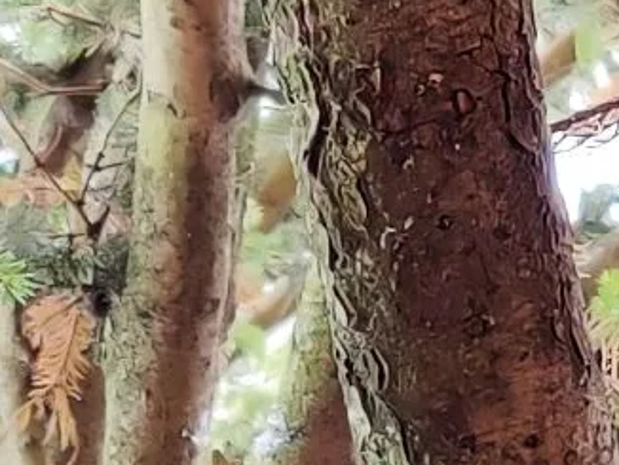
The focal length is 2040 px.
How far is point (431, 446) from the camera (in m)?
0.91
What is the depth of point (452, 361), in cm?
90.2
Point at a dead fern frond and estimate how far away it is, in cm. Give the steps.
Pixel: (57, 363)
Edges: (57, 295), (59, 448)
Apparent size = sqrt((59 - 57)^2 + (448 - 295)^2) = 153 px
Real size ≈ 12.0 cm
Depth = focal length * real size / apparent size = 2040 * 12.0 / 153 = 160.0 cm
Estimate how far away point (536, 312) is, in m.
0.91
